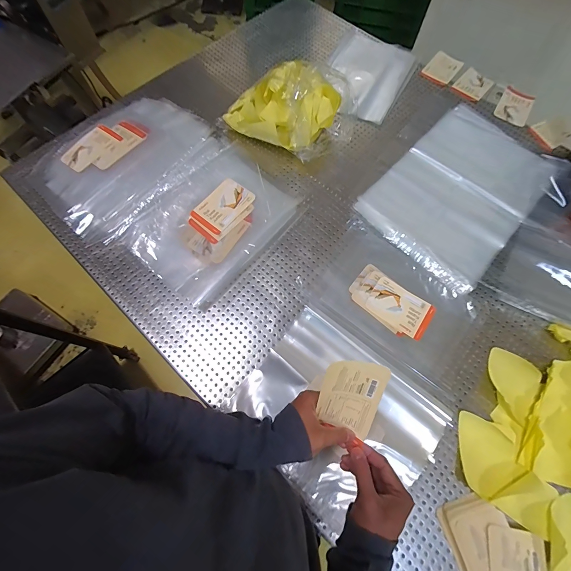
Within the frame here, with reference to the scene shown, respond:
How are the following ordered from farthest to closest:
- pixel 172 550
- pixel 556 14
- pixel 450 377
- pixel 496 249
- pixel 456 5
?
pixel 456 5, pixel 556 14, pixel 496 249, pixel 450 377, pixel 172 550

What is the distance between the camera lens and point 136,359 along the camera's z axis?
131.1 cm

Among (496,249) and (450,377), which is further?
(496,249)

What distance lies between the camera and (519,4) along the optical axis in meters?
1.215

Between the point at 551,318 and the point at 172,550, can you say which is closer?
the point at 172,550

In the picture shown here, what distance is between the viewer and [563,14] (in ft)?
3.832

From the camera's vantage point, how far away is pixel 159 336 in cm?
57.7

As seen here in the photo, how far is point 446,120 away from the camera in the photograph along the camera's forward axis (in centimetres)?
77.4

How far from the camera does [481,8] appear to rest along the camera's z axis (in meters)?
1.277

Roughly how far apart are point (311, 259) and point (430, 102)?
1.884 feet

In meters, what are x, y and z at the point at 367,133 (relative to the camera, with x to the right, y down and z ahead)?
(0.212, -0.394, 0.771)

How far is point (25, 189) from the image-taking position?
66.6 centimetres

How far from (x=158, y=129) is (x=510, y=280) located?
87.7cm

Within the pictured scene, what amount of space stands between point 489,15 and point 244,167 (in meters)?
1.436

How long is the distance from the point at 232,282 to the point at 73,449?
39.6cm

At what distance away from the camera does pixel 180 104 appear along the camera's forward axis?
34.37 inches

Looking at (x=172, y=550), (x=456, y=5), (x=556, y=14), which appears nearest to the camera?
(x=172, y=550)

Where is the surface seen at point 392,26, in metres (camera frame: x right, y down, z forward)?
(0.616, -1.491, 1.715)

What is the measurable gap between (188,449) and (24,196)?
0.669 metres

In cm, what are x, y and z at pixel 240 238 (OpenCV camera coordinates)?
(-9.6, -10.0, 63.9)

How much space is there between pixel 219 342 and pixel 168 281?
0.164 meters

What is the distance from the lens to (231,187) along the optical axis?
0.677 m
